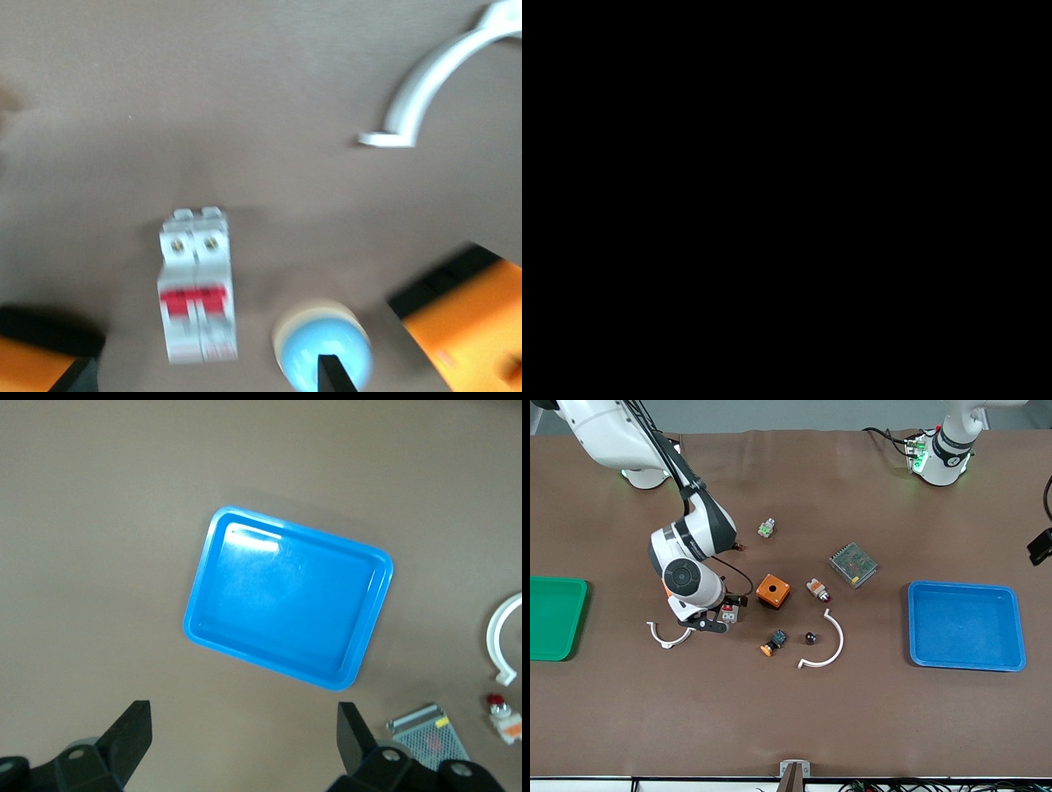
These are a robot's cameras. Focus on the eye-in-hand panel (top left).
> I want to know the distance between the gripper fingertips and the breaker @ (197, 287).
About 35 millimeters straight-line.
